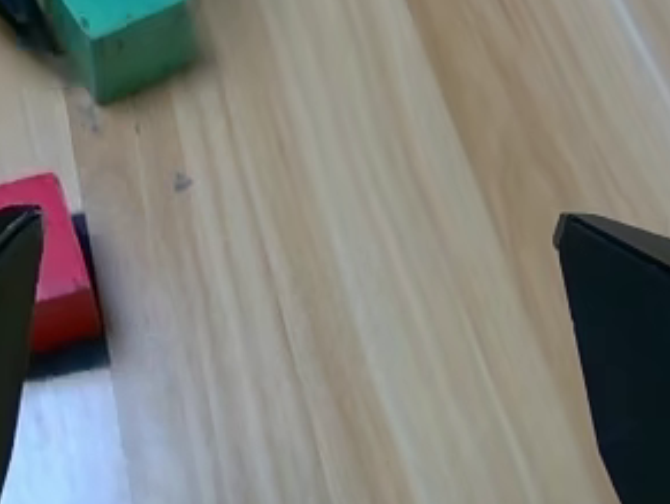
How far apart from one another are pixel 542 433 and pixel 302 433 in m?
0.073

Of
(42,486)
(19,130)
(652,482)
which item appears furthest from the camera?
(19,130)

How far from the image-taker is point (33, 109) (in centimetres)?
31.5

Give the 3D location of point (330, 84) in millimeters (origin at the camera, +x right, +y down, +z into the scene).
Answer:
(-2, -63, 338)

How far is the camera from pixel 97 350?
282mm

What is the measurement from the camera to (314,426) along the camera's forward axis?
28.2 centimetres

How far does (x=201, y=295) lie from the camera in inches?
11.61

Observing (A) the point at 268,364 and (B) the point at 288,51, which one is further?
(B) the point at 288,51

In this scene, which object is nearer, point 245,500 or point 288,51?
point 245,500

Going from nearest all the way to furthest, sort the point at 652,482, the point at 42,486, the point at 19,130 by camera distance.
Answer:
the point at 652,482 < the point at 42,486 < the point at 19,130

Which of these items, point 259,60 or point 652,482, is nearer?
point 652,482

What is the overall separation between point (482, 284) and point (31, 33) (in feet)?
0.604

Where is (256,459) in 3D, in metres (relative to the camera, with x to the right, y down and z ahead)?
(-0.024, 0.062, 0.275)

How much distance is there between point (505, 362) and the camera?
0.299 m

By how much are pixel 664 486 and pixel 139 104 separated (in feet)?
0.837

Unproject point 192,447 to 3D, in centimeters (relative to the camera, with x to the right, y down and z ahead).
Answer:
(-4.3, 5.9, 27.4)

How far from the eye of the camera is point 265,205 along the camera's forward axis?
1.023 ft

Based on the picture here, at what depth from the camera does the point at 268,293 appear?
29.9 cm

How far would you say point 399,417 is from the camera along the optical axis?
287mm

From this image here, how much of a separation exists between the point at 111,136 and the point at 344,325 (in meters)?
0.106

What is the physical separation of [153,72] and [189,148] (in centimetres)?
3.2

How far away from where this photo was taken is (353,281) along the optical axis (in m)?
0.304
